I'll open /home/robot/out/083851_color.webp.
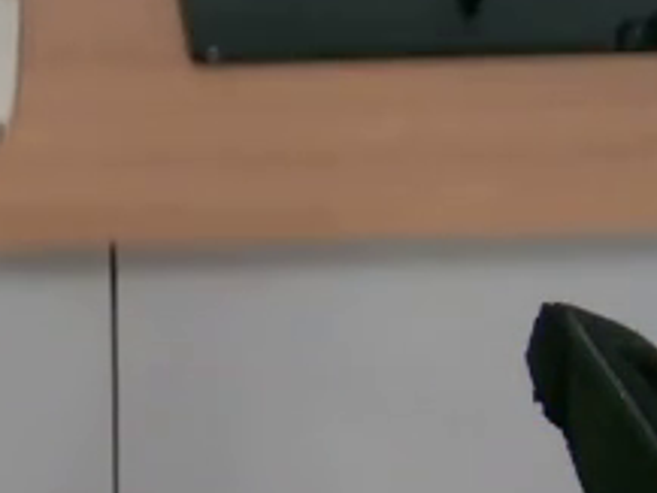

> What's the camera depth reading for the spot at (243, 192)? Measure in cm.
35.3 cm
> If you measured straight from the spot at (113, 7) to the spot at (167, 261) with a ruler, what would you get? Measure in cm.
15.2 cm
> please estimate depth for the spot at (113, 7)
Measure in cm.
44.5 cm
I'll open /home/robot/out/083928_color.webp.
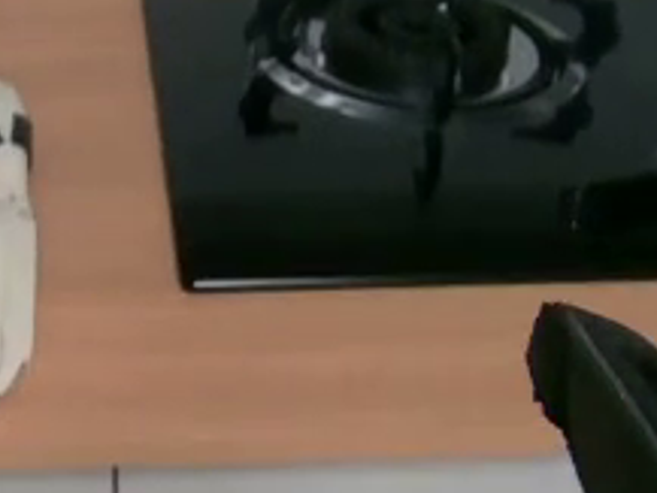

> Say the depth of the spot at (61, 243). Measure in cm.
49.9 cm
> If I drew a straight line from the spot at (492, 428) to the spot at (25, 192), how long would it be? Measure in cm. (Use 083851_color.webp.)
23.4 cm
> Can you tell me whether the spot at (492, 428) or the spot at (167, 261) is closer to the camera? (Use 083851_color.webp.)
the spot at (167, 261)
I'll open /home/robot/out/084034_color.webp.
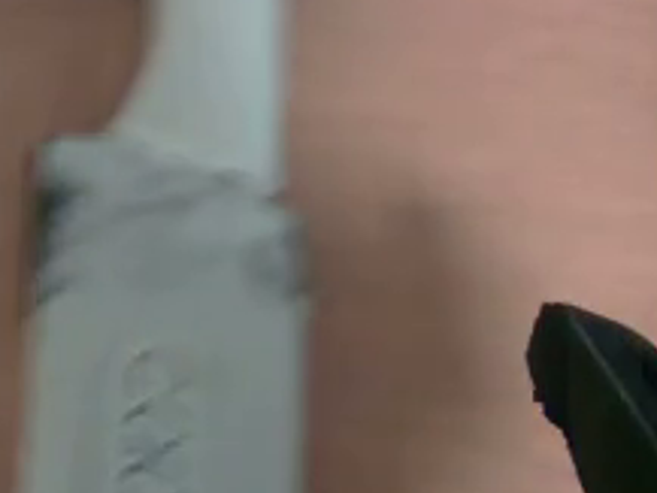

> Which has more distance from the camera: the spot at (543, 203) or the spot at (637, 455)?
the spot at (543, 203)
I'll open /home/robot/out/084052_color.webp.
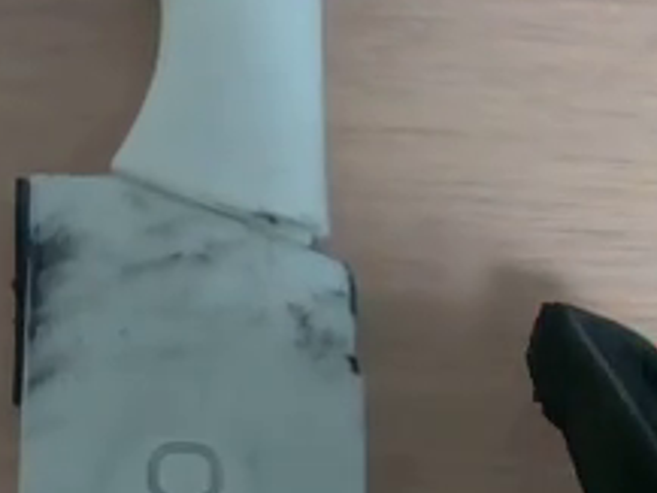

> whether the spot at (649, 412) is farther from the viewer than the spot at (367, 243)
no
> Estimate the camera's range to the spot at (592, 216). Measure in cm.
16.2 cm
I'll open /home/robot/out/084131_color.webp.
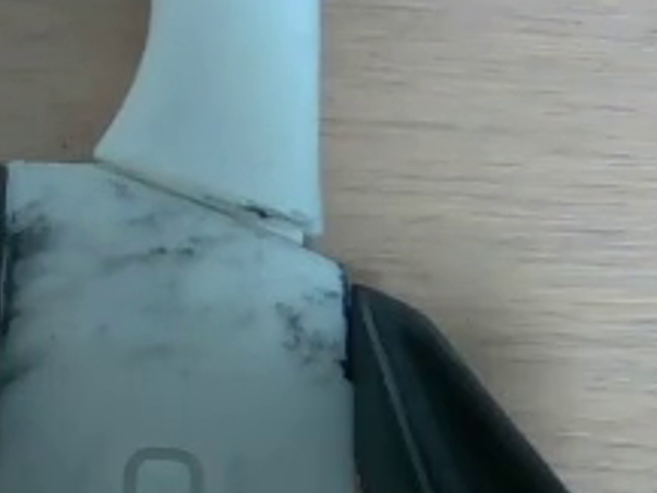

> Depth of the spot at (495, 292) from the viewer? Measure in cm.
15.4 cm
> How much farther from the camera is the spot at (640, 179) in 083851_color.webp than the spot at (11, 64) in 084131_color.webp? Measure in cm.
24.4 cm
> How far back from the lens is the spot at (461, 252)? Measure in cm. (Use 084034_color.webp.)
19.7 cm
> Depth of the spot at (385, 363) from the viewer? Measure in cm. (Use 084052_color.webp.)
14.9 cm
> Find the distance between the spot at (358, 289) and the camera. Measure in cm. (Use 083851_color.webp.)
37.7 cm
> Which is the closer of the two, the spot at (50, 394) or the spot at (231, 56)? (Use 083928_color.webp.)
the spot at (50, 394)
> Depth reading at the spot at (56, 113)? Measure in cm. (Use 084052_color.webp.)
14.7 cm
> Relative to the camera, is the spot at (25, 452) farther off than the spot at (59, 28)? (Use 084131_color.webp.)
no
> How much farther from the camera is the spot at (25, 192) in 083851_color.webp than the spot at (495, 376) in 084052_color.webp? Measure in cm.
18.3 cm
